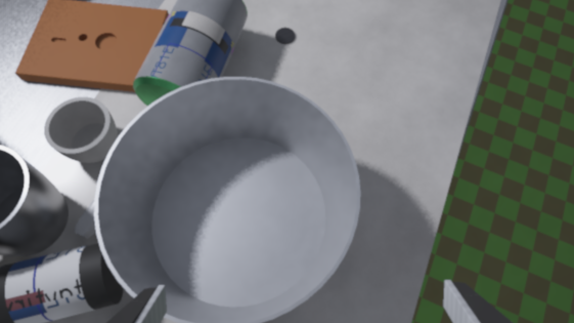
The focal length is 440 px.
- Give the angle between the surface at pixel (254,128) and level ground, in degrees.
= 76
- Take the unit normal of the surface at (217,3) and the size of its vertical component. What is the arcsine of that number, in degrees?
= 63
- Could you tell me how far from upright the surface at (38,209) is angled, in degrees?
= 1
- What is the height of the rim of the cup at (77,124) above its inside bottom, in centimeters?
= 3
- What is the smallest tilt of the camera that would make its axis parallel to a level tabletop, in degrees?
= 67
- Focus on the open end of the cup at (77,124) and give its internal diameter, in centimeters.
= 5
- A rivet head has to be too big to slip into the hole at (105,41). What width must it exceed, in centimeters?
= 2
